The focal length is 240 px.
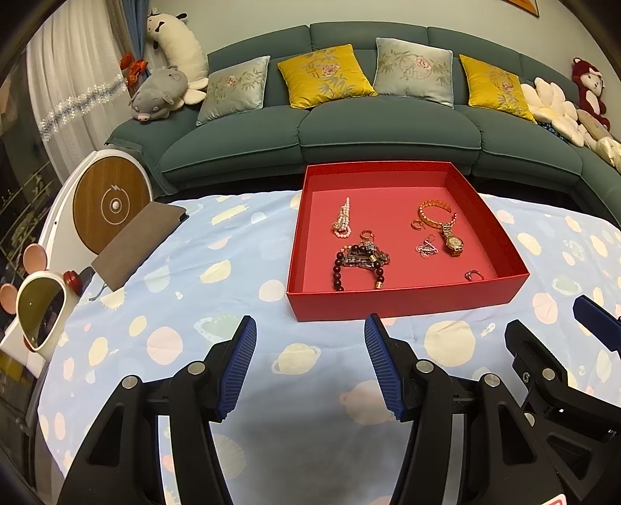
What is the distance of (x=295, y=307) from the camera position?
21.2cm

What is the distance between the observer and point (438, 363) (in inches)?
7.10

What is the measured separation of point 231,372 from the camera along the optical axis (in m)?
0.076

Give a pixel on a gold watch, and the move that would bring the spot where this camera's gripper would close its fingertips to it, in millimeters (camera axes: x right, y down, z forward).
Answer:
[452,241], offset (171, -59, 126)

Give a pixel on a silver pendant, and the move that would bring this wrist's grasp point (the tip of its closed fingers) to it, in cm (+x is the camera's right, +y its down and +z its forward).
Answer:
(427, 249), offset (14.1, -4.9, 13.9)

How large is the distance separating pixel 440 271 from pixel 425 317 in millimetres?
66

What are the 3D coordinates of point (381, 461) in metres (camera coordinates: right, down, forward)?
(0.054, 0.155, 0.133)

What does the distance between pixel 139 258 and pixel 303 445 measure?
37.5 cm

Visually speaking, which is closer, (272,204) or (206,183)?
(272,204)

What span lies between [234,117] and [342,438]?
1247mm

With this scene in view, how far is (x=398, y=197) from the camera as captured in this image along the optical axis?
351 millimetres

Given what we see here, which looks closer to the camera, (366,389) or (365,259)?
(366,389)

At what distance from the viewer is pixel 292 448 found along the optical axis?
0.150m

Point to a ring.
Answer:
(474,276)

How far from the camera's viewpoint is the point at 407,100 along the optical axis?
84.4 cm

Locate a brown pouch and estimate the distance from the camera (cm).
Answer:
[144, 241], 36.0 cm

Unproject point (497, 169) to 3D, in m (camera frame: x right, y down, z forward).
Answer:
(0.765, -0.375, 0.718)

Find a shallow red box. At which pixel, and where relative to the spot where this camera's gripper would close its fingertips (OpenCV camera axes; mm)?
[408, 299], offset (84, -1, 66)

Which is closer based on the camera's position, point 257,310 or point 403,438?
point 403,438

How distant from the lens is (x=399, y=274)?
10.03 inches

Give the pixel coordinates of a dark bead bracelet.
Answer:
[361,262]

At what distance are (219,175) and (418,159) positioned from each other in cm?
83.2

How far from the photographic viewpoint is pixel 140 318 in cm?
26.0
